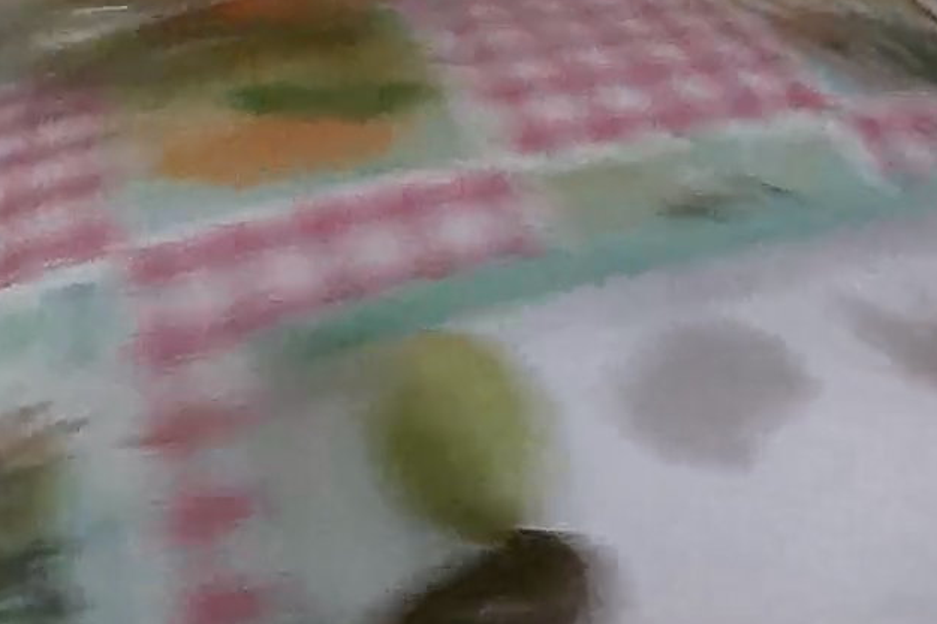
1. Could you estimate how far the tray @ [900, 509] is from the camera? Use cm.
23.3 centimetres
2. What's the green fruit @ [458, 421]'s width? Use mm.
39 millimetres
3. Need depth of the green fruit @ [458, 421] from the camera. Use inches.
7.7 inches
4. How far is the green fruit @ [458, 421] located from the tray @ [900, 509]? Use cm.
12.1 centimetres
